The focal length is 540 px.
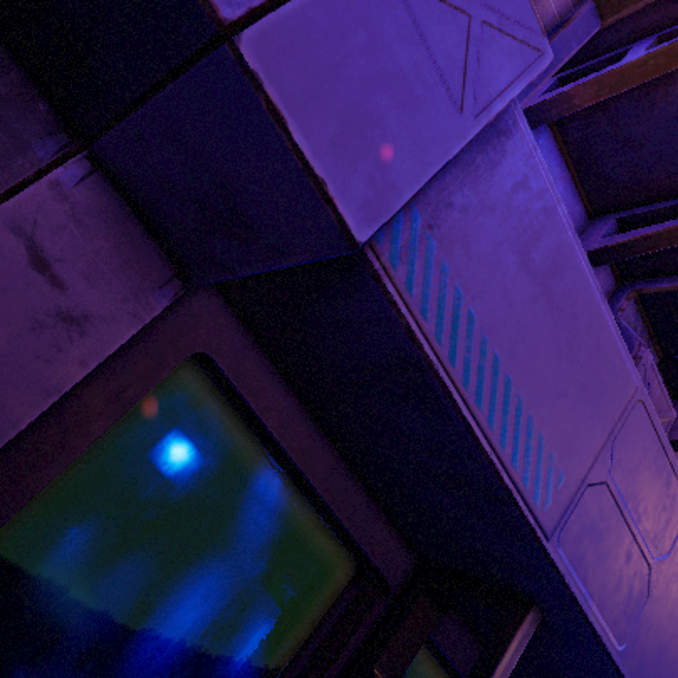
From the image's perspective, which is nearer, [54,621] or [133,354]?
[133,354]

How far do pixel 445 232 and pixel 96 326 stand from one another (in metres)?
0.87

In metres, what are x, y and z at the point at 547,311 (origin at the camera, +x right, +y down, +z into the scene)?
(0.57, -0.09, 1.57)

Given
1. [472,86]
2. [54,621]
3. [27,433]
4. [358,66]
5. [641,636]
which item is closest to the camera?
[358,66]

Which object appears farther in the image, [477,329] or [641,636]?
[641,636]

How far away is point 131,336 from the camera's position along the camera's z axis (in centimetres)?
129

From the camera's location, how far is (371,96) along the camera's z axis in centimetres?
95

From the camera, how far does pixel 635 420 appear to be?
190 centimetres

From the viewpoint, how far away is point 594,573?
1.83 metres

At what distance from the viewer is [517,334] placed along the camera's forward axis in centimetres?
150

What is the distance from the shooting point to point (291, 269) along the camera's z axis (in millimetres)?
1309

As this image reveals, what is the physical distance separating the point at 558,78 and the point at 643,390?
3.88ft

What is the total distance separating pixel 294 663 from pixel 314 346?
49.5 inches

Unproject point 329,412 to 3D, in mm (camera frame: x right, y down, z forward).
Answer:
(-37, 213, 1715)

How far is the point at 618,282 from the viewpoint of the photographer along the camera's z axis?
103 inches

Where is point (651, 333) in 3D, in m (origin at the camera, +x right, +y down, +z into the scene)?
(1.43, -0.05, 2.66)

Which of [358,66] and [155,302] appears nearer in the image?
[358,66]

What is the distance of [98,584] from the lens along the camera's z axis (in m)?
1.64

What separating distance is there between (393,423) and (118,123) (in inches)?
41.8

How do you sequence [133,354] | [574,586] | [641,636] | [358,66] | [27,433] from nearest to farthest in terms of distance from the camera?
[358,66] → [27,433] → [133,354] → [574,586] → [641,636]

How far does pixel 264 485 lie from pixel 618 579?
116cm

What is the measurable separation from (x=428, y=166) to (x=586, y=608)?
1.47m

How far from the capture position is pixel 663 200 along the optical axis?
2.29m
